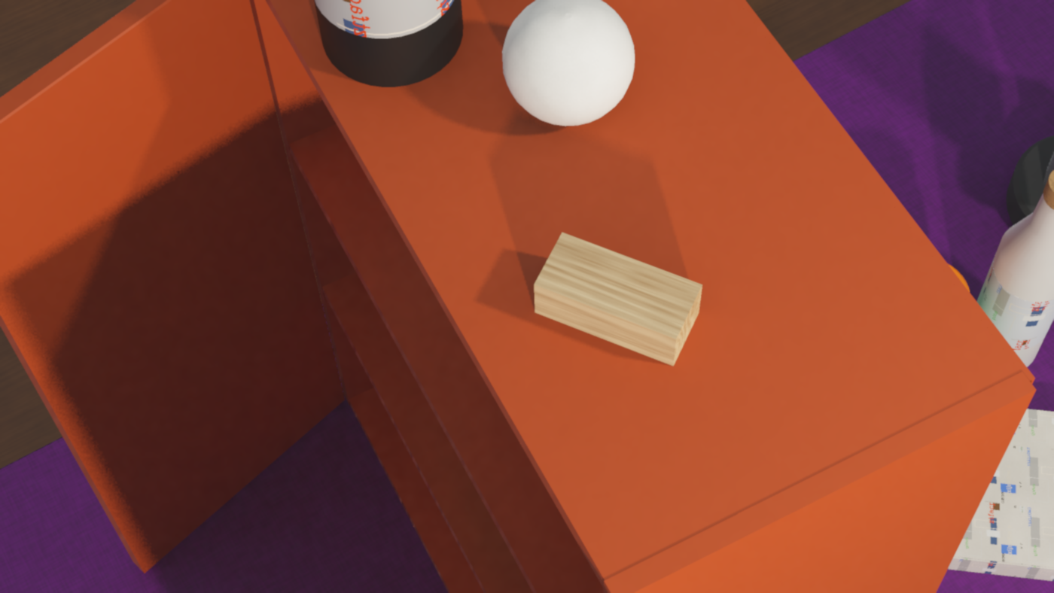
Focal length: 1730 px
Tell me whether the block located at (617, 298) is closer to the camera than the spot at (193, 514). Yes or no?
=> Yes.
Could you estimate how far the ball located at (568, 60) is from the camera? Measure in m.
=> 0.84 m.
the spot at (364, 301) vs the spot at (1034, 141), which is further away
=> The spot at (1034, 141).
which one is more distant the spot at (1036, 535) or the spot at (192, 139)
=> The spot at (1036, 535).
